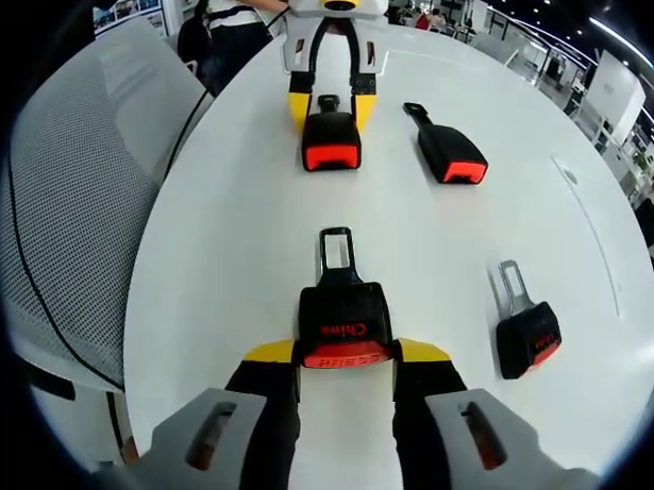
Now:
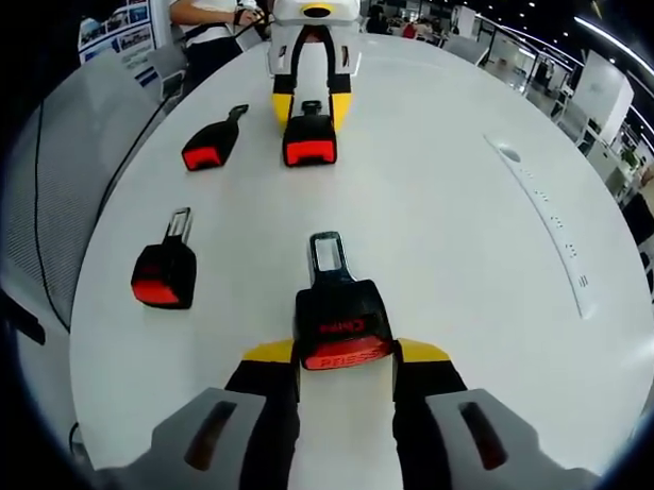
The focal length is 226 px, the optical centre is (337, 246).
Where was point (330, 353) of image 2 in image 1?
moved
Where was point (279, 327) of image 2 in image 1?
[476, 354]
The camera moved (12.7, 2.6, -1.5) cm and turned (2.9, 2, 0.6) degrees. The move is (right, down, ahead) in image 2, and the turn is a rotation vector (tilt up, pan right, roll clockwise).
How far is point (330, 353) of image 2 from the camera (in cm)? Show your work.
In image 1: it moved, so can't triangulate
Depth by eye ≈ 10.4 cm
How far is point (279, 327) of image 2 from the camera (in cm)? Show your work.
In image 1: (476, 354)
Lens distortion: too large to triangulate
Depth by eye ≈ 13.2 cm
